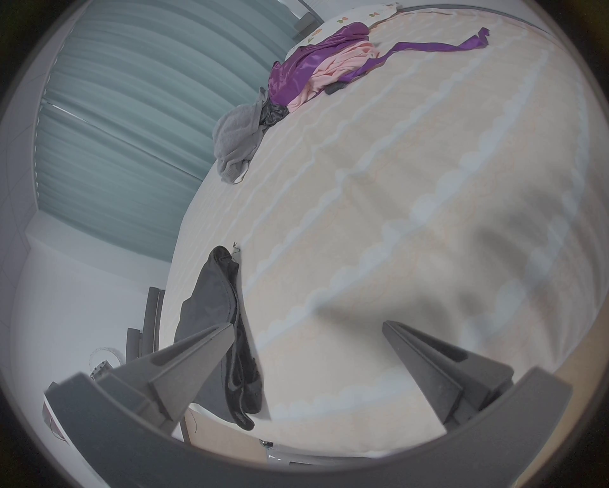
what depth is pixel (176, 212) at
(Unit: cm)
162.5
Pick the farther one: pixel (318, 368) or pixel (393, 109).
pixel (393, 109)
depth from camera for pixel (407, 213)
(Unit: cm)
10.2
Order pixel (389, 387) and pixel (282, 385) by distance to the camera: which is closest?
pixel (389, 387)
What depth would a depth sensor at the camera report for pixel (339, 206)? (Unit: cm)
14.6
